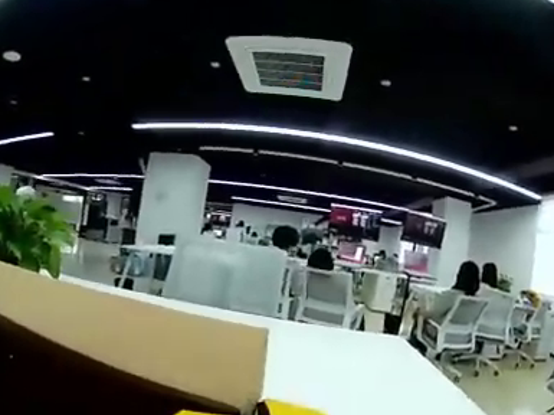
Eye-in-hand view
Measure how far the spot at 206,105 and the spot at 289,219 are from each other. Answer in m. Tell me briefly. 2.10 m or so.
The spot at 492,299 — depth, in m? Tell me briefly. Around 2.36 m.
Camera-to-spot at 386,401 range, in m? Tell me briefly. 0.47 m or so.
The spot at 289,219 is how far from the camera, in m? Tell me briefly. About 4.66 m.
If I'm looking through this camera, how far away is the spot at 310,310, in m? Tell me briefly. 2.48 m or so.
Which lies at the greater depth: the spot at 304,347 or the spot at 206,105? Tell me briefly. I think the spot at 206,105.
From this vantage point, how far off is the spot at 159,167, in m? Tell me briefly. Estimated at 5.20 m.
